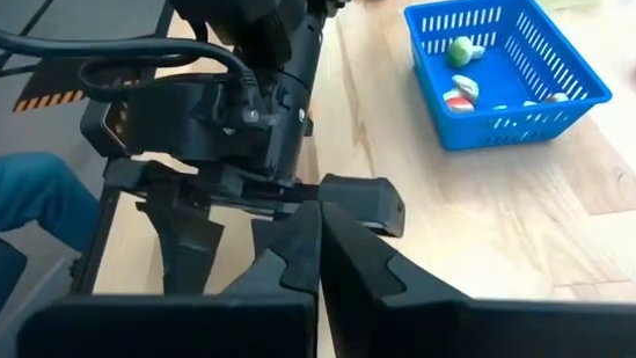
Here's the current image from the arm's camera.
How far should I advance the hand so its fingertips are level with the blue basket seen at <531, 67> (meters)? About 0.247 m.
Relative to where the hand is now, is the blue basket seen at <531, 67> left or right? Right.
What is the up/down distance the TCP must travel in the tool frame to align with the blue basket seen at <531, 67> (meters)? Up 0.009 m.
